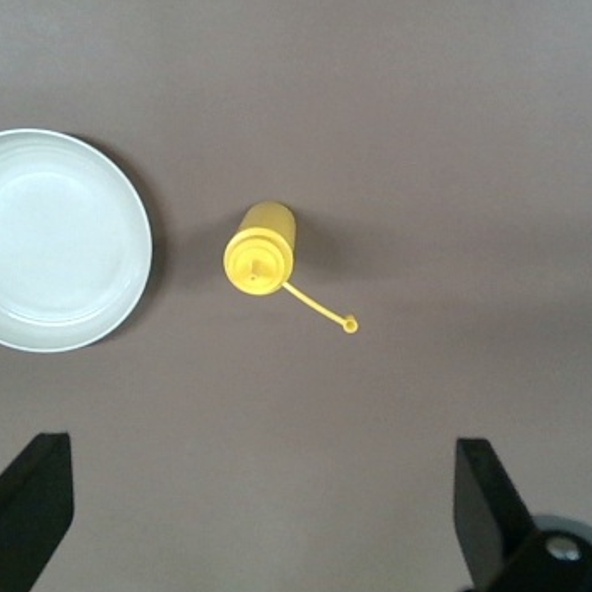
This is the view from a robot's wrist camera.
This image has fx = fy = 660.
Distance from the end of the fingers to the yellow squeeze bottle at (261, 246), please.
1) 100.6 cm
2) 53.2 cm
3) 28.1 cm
3)

